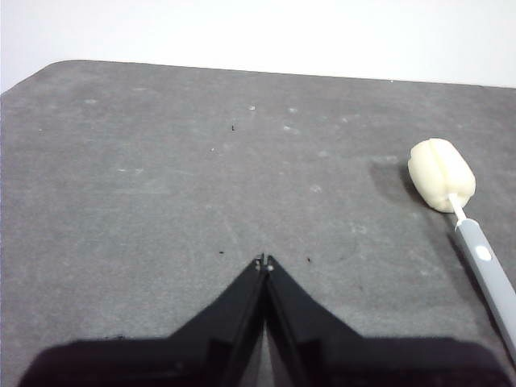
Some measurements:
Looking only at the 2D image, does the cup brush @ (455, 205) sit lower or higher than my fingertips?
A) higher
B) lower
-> A
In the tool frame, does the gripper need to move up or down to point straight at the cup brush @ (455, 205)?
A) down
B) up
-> A
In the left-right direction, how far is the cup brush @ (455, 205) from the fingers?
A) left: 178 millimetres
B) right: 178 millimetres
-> B
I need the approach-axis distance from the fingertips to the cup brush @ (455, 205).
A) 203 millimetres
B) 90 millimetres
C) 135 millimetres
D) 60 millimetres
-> A
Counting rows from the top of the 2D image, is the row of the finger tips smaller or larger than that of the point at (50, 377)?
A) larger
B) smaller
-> B
